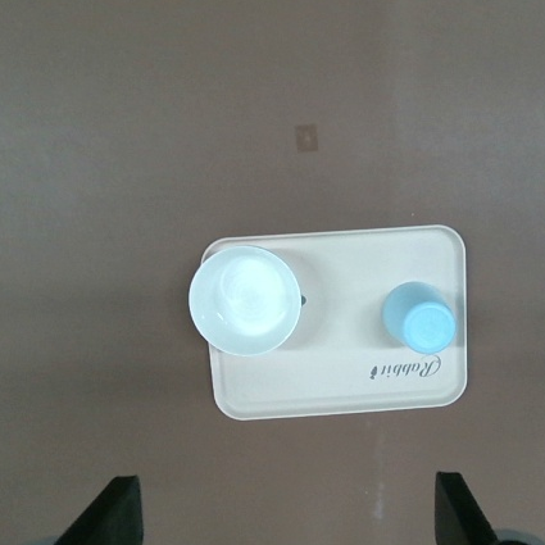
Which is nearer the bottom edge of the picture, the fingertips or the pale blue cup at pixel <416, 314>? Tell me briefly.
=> The fingertips are closer to the bottom edge than the pale blue cup at pixel <416, 314>.
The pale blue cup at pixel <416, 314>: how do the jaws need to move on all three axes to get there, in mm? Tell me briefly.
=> 105mm to the right, 12mm up and 344mm forward from the fingertips.
